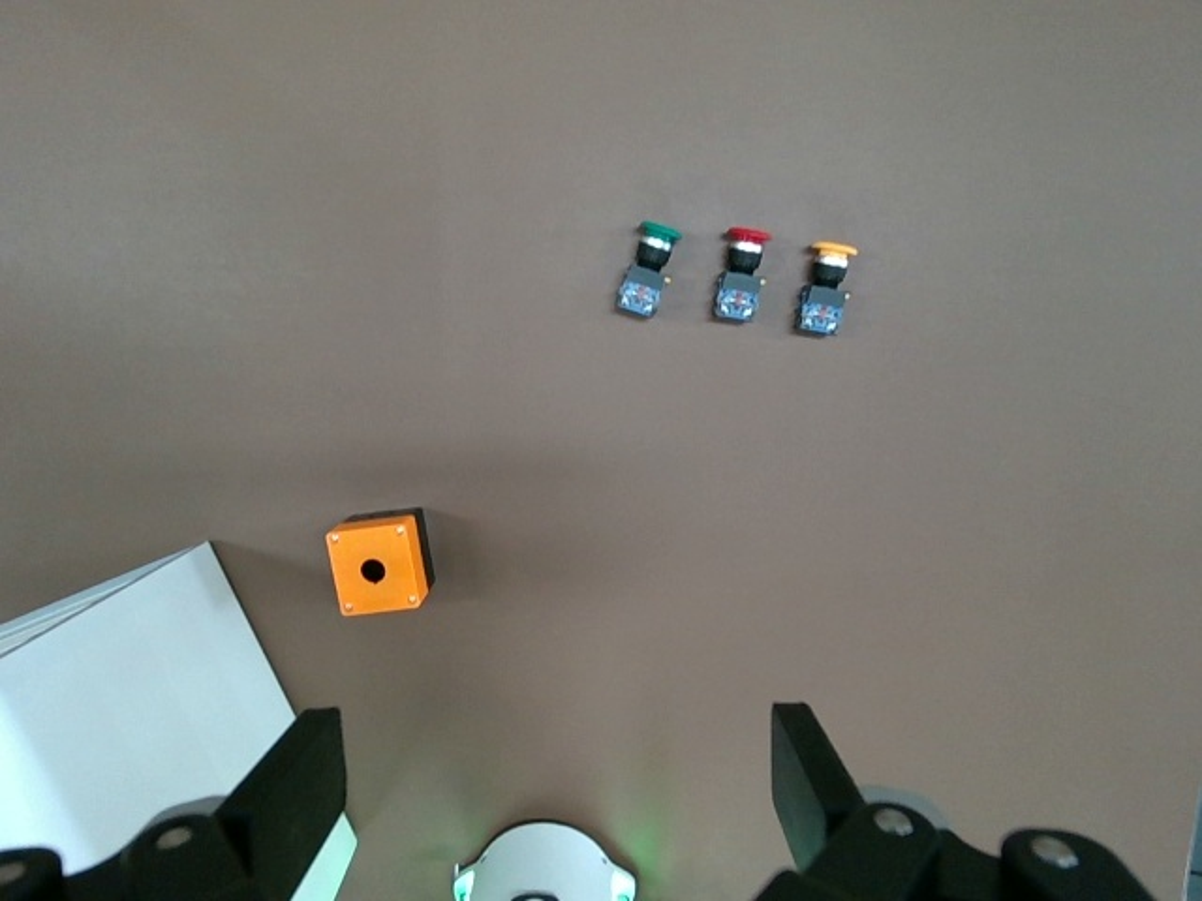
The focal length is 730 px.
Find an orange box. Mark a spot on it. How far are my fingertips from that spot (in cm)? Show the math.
Where the fingertips would meet: at (557, 717), depth ~ 16.4 cm
Orange box: at (382, 564), depth ~ 64.9 cm
Forward = object depth - fingertip depth = 64.9 - 16.4 = 48.5 cm
Right of the fingertips ~ -18.9 cm
Down from the fingertips ~ 3.9 cm
Total distance = sqrt(forward**2 + right**2 + down**2) = sqrt(48.5**2 + (-18.9)**2 + 3.9**2) = 52.2 cm
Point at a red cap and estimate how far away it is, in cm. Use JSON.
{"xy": [740, 233], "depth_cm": 62.8}
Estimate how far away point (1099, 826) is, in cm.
75.8
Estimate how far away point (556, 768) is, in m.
0.74
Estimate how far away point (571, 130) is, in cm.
63.6
